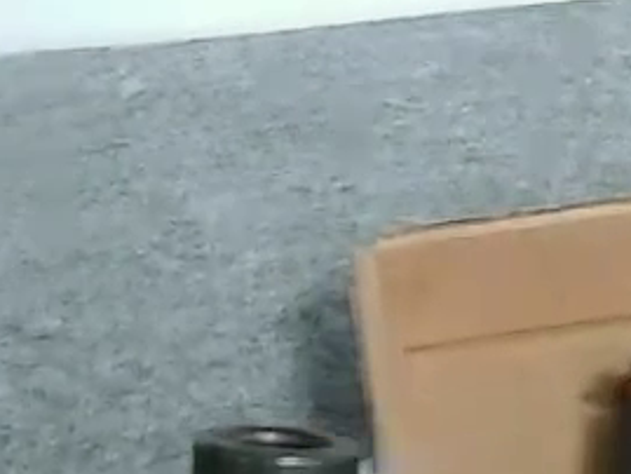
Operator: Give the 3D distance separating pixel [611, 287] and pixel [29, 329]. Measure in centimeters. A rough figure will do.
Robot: 17
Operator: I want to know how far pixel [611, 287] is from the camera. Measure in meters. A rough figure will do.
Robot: 0.29
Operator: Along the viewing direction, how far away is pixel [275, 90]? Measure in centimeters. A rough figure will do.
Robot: 41
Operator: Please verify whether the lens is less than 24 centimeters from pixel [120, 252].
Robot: nope
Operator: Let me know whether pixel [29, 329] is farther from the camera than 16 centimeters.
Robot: yep
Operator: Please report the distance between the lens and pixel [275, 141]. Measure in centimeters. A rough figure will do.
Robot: 38
